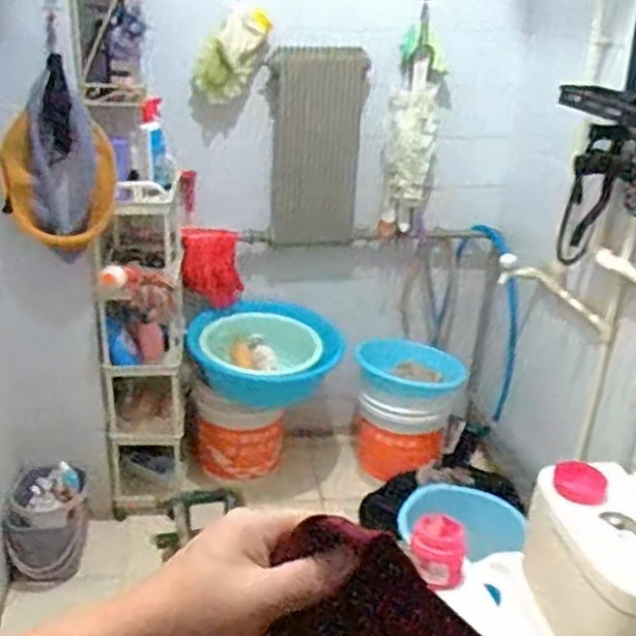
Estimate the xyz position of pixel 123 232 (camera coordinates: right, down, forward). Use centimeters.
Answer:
(-50.2, -22.0, 188.6)

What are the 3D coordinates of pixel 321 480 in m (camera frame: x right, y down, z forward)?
(0.009, 0.513, 2.335)

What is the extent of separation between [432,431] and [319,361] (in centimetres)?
42.9

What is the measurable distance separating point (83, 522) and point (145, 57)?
122.8 centimetres

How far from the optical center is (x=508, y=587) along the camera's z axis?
1.44m

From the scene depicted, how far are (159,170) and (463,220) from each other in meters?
0.96

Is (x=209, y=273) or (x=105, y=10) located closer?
(x=105, y=10)

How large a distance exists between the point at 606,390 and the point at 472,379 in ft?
2.67

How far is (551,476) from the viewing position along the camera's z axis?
4.632ft

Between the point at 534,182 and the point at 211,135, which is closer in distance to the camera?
the point at 211,135

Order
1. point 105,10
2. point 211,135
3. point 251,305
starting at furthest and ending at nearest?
point 251,305
point 211,135
point 105,10

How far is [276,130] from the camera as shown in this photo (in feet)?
6.87

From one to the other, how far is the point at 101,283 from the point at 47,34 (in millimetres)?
557

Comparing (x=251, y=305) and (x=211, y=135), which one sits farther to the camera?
(x=251, y=305)

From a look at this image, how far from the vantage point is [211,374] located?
2.28 m

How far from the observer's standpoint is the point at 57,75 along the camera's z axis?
1.61 m

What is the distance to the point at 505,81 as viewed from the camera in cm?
220.5

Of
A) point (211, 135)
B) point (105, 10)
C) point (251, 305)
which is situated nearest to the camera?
point (105, 10)

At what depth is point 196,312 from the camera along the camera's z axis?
222.6 centimetres

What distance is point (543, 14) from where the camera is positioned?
85.13 inches

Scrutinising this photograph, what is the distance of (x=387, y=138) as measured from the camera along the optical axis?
7.111 ft

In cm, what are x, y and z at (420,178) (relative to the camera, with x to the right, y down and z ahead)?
(29.6, -40.6, 221.0)

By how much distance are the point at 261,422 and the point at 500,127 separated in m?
1.14
